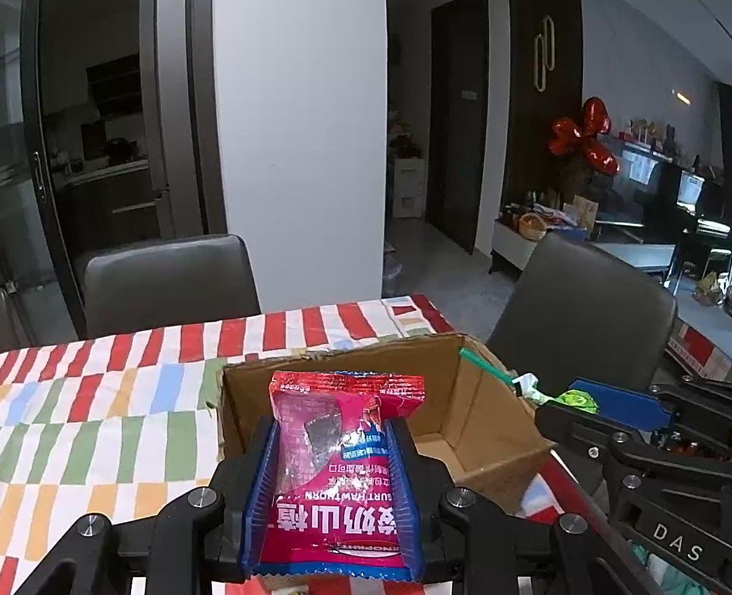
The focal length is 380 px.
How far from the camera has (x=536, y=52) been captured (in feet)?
6.107

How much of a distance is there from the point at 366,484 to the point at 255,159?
1283mm

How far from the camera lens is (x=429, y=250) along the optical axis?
2.951m

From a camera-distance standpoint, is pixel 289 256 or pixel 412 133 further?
pixel 412 133

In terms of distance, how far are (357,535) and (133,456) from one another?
40.5 cm

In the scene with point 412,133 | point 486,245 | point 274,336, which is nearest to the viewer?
point 274,336

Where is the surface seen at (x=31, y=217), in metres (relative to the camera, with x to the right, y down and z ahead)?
(-1.355, -0.375, 1.092)

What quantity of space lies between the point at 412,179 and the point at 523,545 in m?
3.603

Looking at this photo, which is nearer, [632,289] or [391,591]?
[391,591]

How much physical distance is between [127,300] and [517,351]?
0.853m

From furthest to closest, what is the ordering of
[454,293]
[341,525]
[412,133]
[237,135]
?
[412,133], [454,293], [237,135], [341,525]

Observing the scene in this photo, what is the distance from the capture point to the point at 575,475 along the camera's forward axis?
0.617 meters

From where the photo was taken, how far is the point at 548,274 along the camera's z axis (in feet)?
2.486

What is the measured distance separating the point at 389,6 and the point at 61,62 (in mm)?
3244

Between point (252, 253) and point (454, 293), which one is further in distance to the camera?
point (454, 293)

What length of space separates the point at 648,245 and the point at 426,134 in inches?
86.12

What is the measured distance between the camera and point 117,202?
2717 millimetres

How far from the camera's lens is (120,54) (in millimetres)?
2256

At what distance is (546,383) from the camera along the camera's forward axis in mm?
760

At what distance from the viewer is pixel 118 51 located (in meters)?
2.233

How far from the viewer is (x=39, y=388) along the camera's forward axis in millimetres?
431

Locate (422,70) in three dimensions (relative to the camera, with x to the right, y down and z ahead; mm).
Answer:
(572, -2137, 3106)

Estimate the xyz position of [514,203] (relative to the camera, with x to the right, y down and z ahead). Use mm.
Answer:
(1009, -649, 2398)
